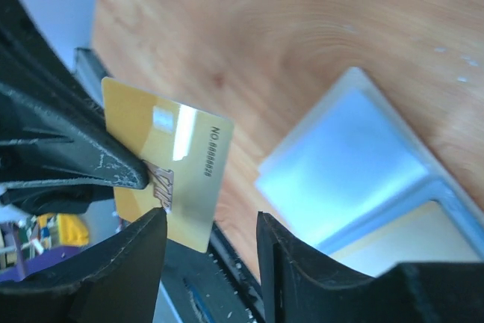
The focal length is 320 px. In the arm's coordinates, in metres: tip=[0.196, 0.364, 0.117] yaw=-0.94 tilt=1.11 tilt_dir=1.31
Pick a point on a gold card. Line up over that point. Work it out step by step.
Gold card: at (176, 136)
Spot straight below the gripper: (210, 216)
Error right in the image: about 0.002 m
Error up in the image: about 0.037 m
Image right, in the arm's axes = (cos(yaw), sin(yaw)) = (cos(-0.94), sin(-0.94)) = (0.590, -0.808)
Image up, in the arm's axes = (-sin(yaw), cos(yaw)) = (0.808, 0.590)
Move = error right * image right + error up * image up = 0.002 * (0.590, -0.808) + 0.037 * (0.808, 0.590) = (0.031, 0.020) m
Target = tip + move = (0.196, 0.364) + (0.031, 0.020) = (0.227, 0.384) m
Distance to move = sqrt(0.031^2 + 0.020^2) = 0.037 m
Lined up before moving (within 0.02 m)? 0.037 >= 0.02, so no
